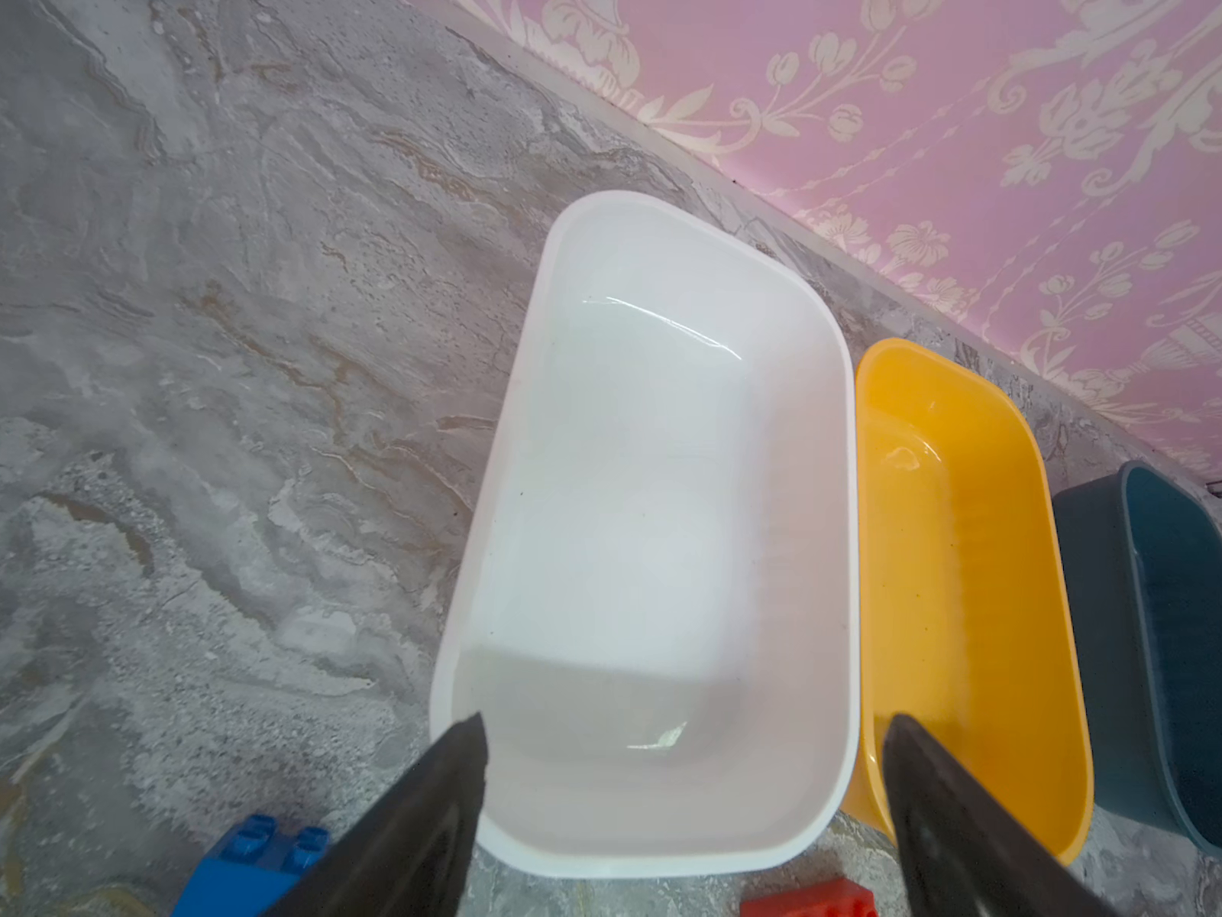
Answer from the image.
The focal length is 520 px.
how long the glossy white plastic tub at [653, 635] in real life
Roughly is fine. 25 centimetres.
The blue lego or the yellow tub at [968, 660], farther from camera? The yellow tub.
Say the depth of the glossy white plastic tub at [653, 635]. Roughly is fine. 25 centimetres.
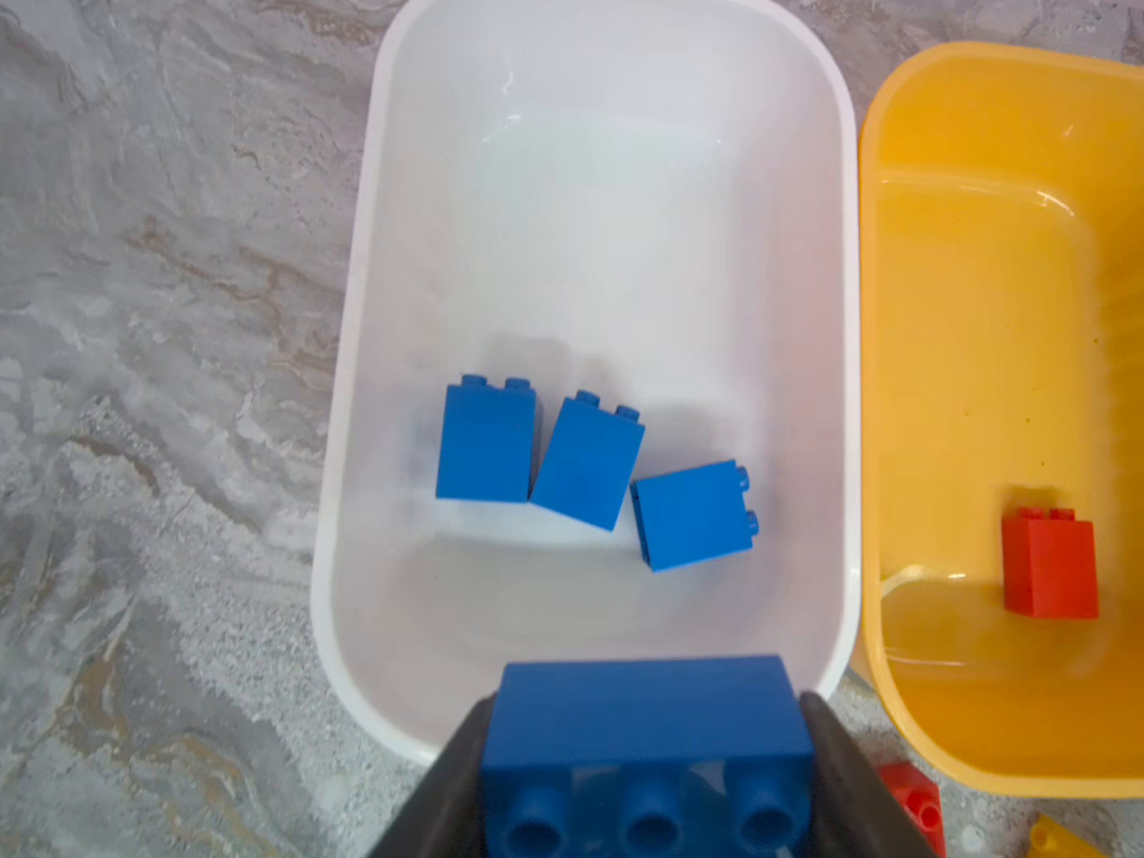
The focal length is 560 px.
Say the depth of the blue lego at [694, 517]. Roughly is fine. 20 centimetres.
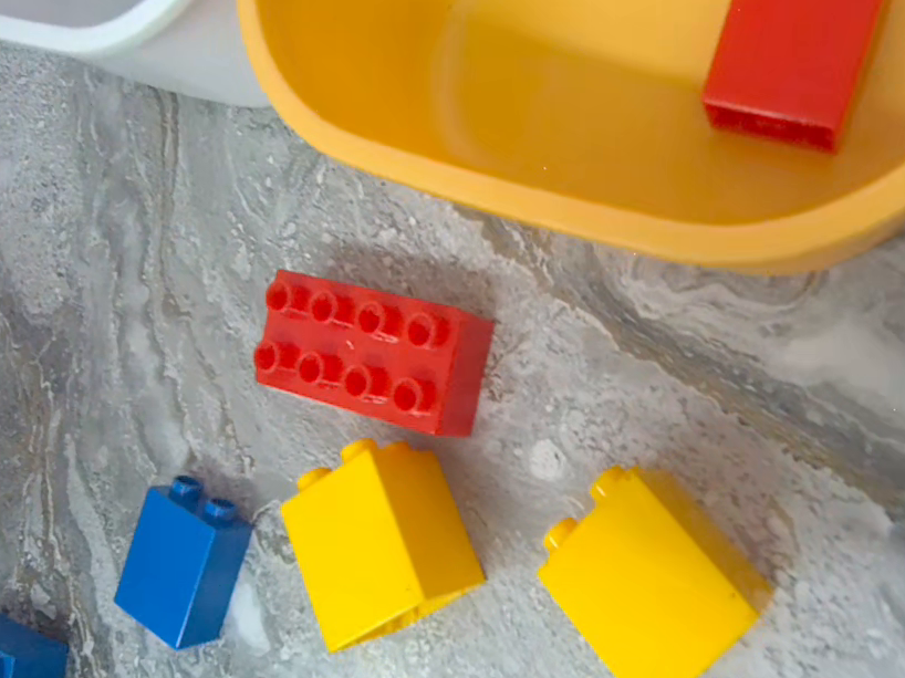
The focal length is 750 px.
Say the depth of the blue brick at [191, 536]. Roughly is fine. 23 centimetres.
